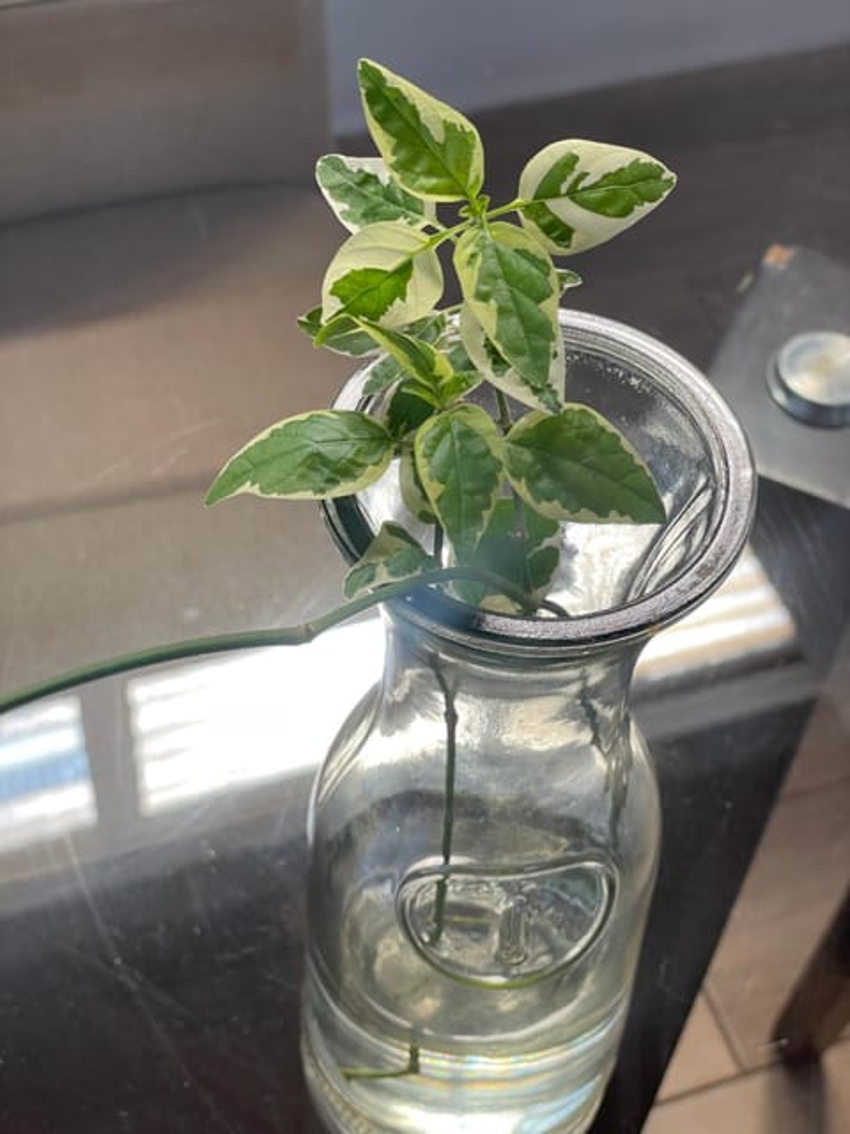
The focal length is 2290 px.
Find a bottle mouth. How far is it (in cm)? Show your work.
Location: (604, 555)
Endpoints: (406, 619), (739, 427)
Size in pixels = sqrt((739 - 406)^2 + (619 - 427)^2) = 384 px
Actual size: about 7.9 cm
Distance from the camera = focal length * actual size / size in pixels = 2290 * 7.9 / 384 = 47.1 cm
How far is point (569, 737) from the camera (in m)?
0.489
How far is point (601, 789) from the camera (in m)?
0.513
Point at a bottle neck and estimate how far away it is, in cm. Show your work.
Location: (512, 679)
Endpoints: (385, 661), (627, 697)
Size in pixels = sqrt((627 - 385)^2 + (697 - 661)^2) = 245 px
Actual size: about 5.0 cm
Distance from the camera = focal length * actual size / size in pixels = 2290 * 5.0 / 245 = 46.7 cm
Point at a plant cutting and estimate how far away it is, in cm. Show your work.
Location: (463, 353)
Endpoints: (457, 592), (463, 119)
Size in pixels = sqrt((463 - 457)^2 + (592 - 119)^2) = 473 px
Actual size: about 8.6 cm
Distance from the camera = focal length * actual size / size in pixels = 2290 * 8.6 / 473 = 41.6 cm
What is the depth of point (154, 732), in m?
0.659
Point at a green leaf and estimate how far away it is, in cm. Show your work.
Location: (309, 458)
Endpoints: (213, 482), (392, 438)
Size in pixels = sqrt((392 - 213)^2 + (482 - 438)^2) = 184 px
Actual size: about 3.4 cm
Distance from the camera = focal length * actual size / size in pixels = 2290 * 3.4 / 184 = 42.3 cm
